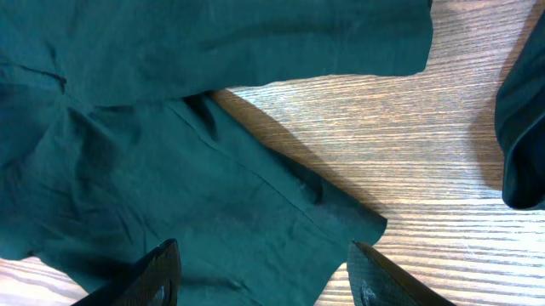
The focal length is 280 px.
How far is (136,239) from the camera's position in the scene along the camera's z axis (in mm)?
299

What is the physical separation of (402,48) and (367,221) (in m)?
0.121

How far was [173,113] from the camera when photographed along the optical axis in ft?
0.802

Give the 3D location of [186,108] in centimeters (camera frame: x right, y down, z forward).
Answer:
(-7.1, -3.7, 23.5)

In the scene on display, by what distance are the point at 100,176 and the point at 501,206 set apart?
0.352 meters

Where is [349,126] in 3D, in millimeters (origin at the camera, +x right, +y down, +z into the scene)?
(57, -19, 198)

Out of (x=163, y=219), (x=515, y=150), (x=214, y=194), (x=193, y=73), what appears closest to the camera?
(x=515, y=150)

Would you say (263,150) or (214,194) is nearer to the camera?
(263,150)

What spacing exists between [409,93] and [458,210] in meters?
0.088

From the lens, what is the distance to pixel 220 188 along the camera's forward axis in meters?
0.247

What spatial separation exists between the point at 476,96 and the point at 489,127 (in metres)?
0.021

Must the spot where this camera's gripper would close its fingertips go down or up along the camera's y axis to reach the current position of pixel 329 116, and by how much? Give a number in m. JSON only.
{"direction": "up", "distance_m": 0.060}

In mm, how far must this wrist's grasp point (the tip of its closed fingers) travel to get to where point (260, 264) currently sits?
169

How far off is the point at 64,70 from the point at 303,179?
260 mm

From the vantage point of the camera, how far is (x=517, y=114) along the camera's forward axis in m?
0.153

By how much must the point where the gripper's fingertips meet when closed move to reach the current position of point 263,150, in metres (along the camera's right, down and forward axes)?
(-0.005, -0.036, 0.125)

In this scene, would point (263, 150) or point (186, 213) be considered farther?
point (186, 213)

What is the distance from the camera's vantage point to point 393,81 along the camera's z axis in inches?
7.12

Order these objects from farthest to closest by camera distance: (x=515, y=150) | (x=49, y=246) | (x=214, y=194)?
(x=49, y=246)
(x=214, y=194)
(x=515, y=150)

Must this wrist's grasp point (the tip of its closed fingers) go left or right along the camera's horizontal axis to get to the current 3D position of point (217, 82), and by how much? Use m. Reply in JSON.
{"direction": "left", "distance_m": 0.042}

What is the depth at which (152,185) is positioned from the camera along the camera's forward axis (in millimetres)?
272

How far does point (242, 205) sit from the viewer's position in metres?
0.245

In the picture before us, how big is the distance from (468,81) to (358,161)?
83mm

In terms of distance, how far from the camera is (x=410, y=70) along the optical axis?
17.2 centimetres

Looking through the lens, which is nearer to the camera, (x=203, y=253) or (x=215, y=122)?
(x=215, y=122)

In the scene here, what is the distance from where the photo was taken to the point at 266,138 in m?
0.222

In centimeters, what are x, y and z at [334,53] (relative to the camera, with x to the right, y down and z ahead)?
(4.2, -6.5, 18.2)
